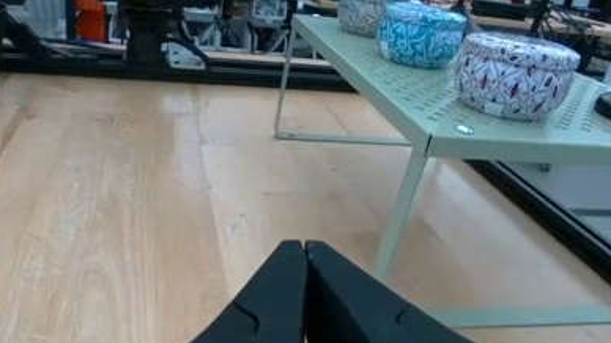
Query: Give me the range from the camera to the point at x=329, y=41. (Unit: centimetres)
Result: 43.4 cm
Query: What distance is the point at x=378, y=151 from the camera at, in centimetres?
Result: 59.6 cm
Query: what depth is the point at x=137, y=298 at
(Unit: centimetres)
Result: 31.3 cm
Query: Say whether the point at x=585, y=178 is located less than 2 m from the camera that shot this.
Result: nope
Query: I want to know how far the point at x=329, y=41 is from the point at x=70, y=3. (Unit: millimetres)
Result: 2517 mm
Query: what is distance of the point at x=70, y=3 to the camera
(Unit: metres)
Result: 2.495 m
